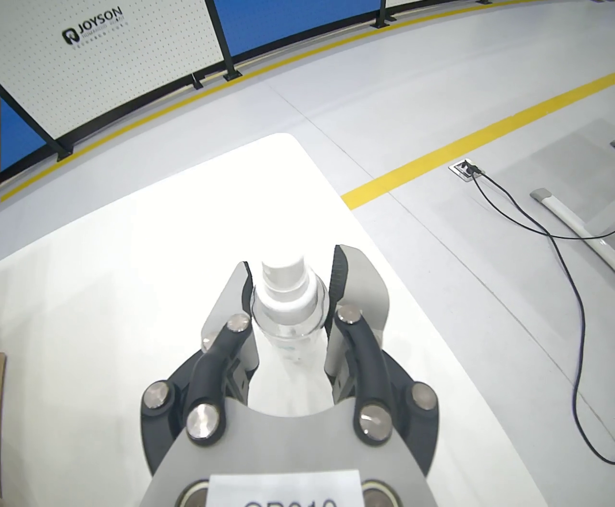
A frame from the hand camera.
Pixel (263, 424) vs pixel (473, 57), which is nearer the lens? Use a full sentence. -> Of pixel (263, 424) and pixel (473, 57), nearest the camera position is pixel (263, 424).
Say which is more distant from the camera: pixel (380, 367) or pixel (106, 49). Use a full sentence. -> Of pixel (380, 367) and pixel (106, 49), the one with the larger depth is pixel (106, 49).
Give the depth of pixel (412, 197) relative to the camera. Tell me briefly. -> From the lens, pixel (412, 197) is about 40.6 inches away.
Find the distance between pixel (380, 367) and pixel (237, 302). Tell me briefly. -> The straight-line distance between pixel (380, 367) and pixel (237, 302) is 2.3 inches.
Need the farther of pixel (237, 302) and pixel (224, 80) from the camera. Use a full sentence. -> In terms of distance to the camera, between pixel (237, 302) and pixel (224, 80) the larger belongs to pixel (224, 80).
